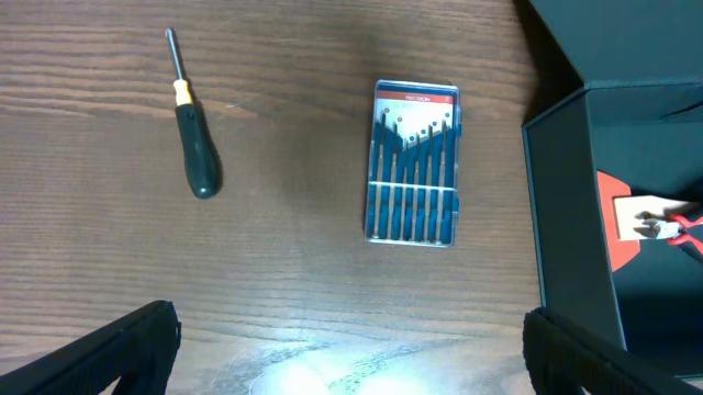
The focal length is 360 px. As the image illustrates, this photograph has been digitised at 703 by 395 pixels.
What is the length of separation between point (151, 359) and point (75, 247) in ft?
0.858

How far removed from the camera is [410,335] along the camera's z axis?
281 millimetres

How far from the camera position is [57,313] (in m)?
0.273

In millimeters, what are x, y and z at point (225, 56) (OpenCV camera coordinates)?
(-110, -121, 303)

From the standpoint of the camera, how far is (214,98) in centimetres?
29.8

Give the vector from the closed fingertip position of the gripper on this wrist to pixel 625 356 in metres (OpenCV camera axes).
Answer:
(0.052, -0.004, -0.028)

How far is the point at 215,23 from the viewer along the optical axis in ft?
1.004

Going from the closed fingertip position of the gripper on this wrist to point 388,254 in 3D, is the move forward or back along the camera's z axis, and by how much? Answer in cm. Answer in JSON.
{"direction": "forward", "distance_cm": 19.2}

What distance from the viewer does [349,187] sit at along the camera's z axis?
0.293 meters

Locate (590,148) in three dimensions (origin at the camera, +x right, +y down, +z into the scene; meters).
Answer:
(0.147, -0.031, 0.221)

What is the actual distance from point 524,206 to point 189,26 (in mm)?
323

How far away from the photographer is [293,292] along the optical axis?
11.08 inches

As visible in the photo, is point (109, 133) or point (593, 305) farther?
point (109, 133)

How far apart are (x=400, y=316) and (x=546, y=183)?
6.03 inches

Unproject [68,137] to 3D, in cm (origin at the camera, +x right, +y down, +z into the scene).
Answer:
(-23.5, -4.9, 29.0)

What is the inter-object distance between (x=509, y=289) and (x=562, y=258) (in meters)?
0.051

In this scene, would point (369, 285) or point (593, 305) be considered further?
point (369, 285)

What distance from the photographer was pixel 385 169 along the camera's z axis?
288 mm

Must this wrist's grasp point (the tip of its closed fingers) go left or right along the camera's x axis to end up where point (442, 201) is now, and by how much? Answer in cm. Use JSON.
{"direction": "right", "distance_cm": 7.0}

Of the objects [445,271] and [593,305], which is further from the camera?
[445,271]

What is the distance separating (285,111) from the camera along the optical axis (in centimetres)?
29.9

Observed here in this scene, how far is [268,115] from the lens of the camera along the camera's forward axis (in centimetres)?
29.8

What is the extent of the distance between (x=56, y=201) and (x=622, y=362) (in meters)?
0.363

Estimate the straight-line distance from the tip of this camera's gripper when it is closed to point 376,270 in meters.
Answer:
0.193
